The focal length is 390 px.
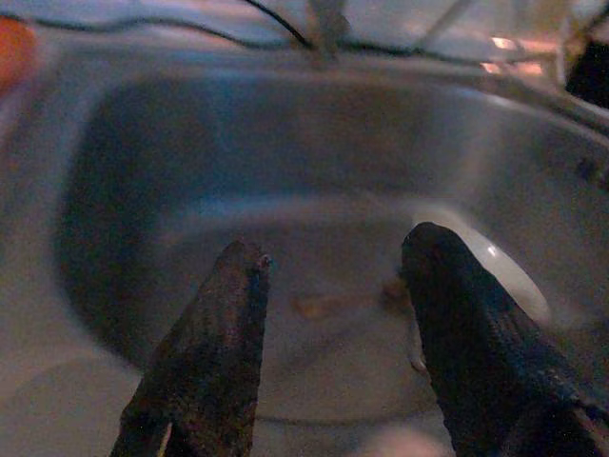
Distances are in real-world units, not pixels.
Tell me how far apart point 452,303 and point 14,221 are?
18.4 cm

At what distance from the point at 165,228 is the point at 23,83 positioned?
0.171 metres

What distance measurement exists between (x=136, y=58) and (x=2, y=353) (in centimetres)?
31.3

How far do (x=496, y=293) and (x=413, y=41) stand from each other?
52.9 centimetres

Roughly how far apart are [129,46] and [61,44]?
5.7cm

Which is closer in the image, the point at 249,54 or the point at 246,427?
the point at 246,427

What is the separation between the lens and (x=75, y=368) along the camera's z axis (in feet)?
0.389

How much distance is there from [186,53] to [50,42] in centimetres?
11.7

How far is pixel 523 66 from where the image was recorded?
57.4 cm

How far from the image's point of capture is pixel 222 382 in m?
0.063

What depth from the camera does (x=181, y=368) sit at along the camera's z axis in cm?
6.1

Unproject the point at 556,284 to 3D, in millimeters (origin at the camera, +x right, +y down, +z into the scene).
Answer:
(279, 60, 431)

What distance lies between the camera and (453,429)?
0.073 m

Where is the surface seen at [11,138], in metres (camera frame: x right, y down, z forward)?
(-0.171, -0.053, 0.222)

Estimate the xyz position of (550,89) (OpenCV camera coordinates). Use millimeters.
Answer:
(327, -191, 516)

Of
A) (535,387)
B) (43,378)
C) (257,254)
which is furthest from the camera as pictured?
(43,378)

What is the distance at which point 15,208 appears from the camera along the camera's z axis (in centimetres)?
17.6

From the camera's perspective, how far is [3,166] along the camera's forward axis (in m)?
0.199

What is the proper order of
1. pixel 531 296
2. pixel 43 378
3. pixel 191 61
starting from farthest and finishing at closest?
1. pixel 531 296
2. pixel 191 61
3. pixel 43 378

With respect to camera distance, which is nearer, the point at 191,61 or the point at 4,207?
the point at 4,207

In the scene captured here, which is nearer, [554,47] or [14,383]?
[14,383]

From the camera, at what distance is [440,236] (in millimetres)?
93

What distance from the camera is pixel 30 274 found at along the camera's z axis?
146mm
